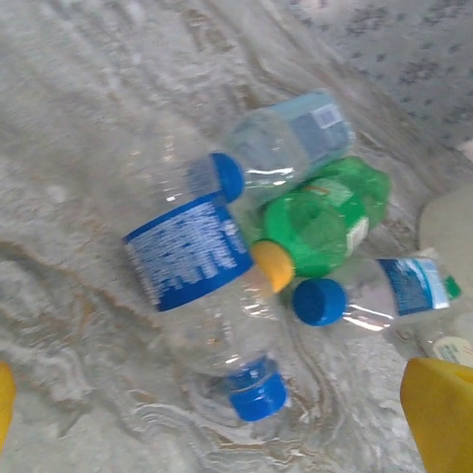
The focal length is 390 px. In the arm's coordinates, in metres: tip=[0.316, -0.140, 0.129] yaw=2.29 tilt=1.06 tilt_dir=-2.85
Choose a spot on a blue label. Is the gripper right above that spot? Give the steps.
Blue label: pixel (189, 251)
Where the gripper would land: (62, 404)
Gap right in the picture: about 0.030 m
Gap up in the picture: about 0.063 m
Picture right, in the arm's axes = (cos(yaw), sin(yaw)) = (cos(2.29), sin(2.29)) = (-0.659, 0.752)
Picture up, in the arm's axes = (-sin(yaw), cos(yaw)) = (-0.752, -0.659)
Move = gap right * picture right + gap up * picture up = 0.030 * (-0.659, 0.752) + 0.063 * (-0.752, -0.659) = (-0.067, -0.019) m
Target = tip + move = (0.316, -0.140) + (-0.067, -0.019) = (0.249, -0.159) m
Length of the move = sqrt((-0.067)^2 + (-0.019)^2) = 0.070 m
Lined up (within 0.02 m)? 0.070 >= 0.02, so no
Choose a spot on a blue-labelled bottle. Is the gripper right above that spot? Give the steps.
Blue-labelled bottle: pixel (218, 305)
Where the gripper would land: (62, 404)
Gap right in the picture: about 0.047 m
Gap up in the picture: about 0.041 m
Picture right, in the arm's axes = (cos(yaw), sin(yaw)) = (cos(2.29), sin(2.29)) = (-0.659, 0.752)
Picture up, in the arm's axes = (-sin(yaw), cos(yaw)) = (-0.752, -0.659)
Move = gap right * picture right + gap up * picture up = 0.047 * (-0.659, 0.752) + 0.041 * (-0.752, -0.659) = (-0.062, 0.008) m
Target = tip + move = (0.316, -0.140) + (-0.062, 0.008) = (0.254, -0.132) m
Length of the move = sqrt((-0.062)^2 + 0.008^2) = 0.063 m
Lined up (within 0.02 m)? 0.063 >= 0.02, so no
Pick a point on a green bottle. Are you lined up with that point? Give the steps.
Green bottle: pixel (316, 224)
Where the gripper would land: (62, 404)
Gap right in the picture: about 0.121 m
Gap up in the picture: about 0.104 m
Picture right, in the arm's axes = (cos(yaw), sin(yaw)) = (cos(2.29), sin(2.29)) = (-0.659, 0.752)
Picture up, in the arm's axes = (-sin(yaw), cos(yaw)) = (-0.752, -0.659)
Move = gap right * picture right + gap up * picture up = 0.121 * (-0.659, 0.752) + 0.104 * (-0.752, -0.659) = (-0.158, 0.022) m
Target = tip + move = (0.316, -0.140) + (-0.158, 0.022) = (0.158, -0.118) m
Length of the move = sqrt((-0.158)^2 + 0.022^2) = 0.160 m
Lined up (within 0.02 m)? 0.160 >= 0.02, so no
